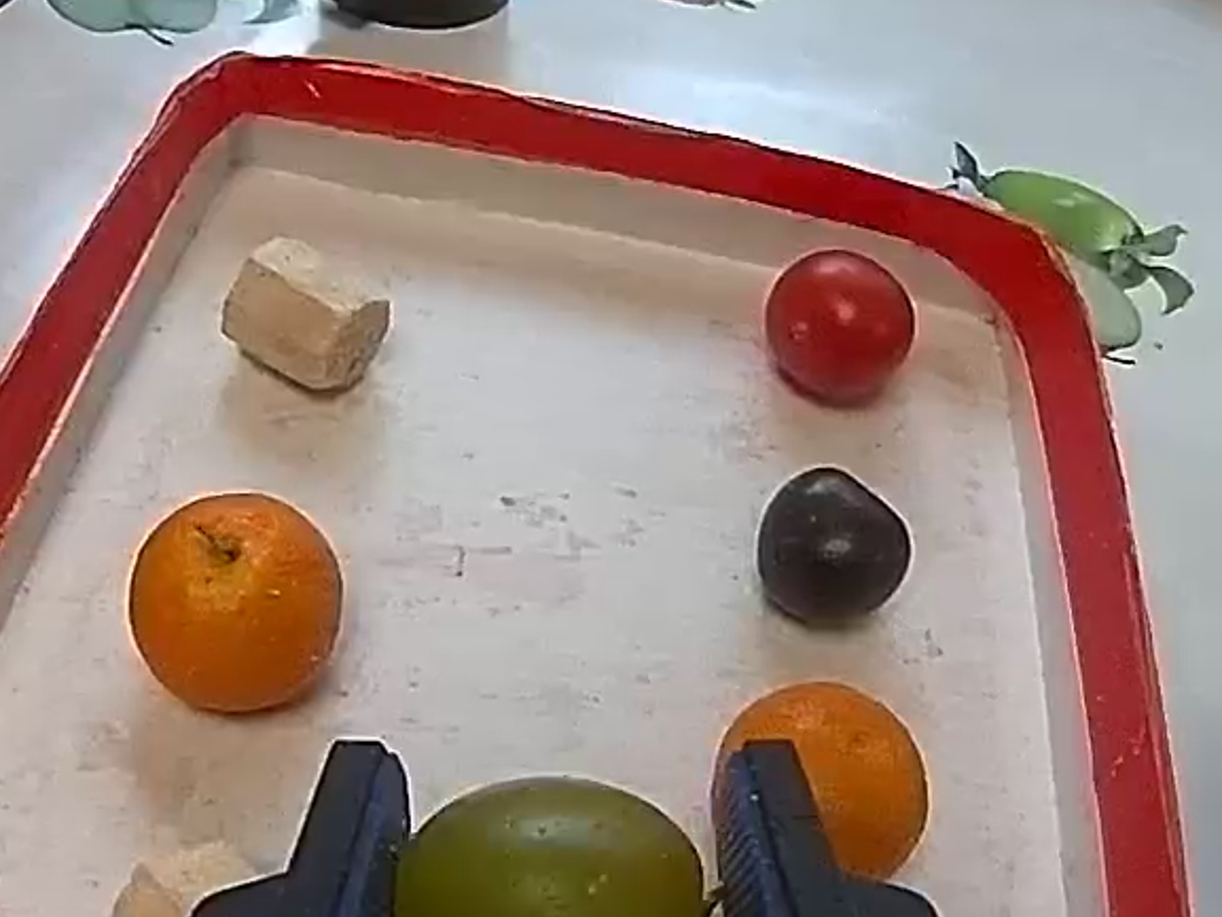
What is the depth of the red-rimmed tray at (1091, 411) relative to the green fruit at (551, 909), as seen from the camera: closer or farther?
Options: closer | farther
farther
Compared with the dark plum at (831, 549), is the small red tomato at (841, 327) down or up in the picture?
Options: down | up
up
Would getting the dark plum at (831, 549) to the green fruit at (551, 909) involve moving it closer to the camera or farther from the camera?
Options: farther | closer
closer
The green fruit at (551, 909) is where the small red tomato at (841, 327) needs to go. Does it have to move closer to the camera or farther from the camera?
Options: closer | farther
closer
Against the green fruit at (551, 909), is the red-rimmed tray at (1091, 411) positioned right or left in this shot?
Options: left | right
right
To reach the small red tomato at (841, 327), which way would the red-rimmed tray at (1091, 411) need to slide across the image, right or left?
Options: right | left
left
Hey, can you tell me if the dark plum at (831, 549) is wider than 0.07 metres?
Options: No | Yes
No
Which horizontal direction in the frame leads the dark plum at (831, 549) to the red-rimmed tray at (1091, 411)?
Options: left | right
right
